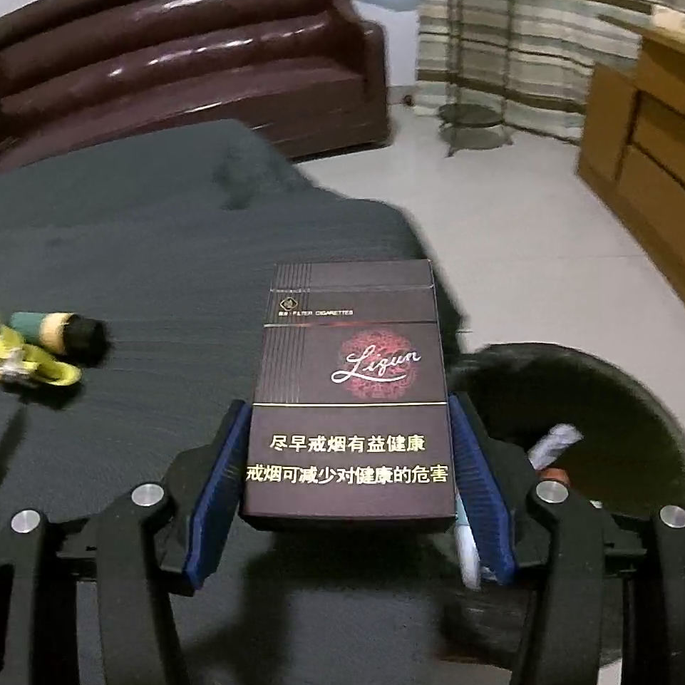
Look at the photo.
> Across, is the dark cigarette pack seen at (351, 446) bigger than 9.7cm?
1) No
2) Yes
1
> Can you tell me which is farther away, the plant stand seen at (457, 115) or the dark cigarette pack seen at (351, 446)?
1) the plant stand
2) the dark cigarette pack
1
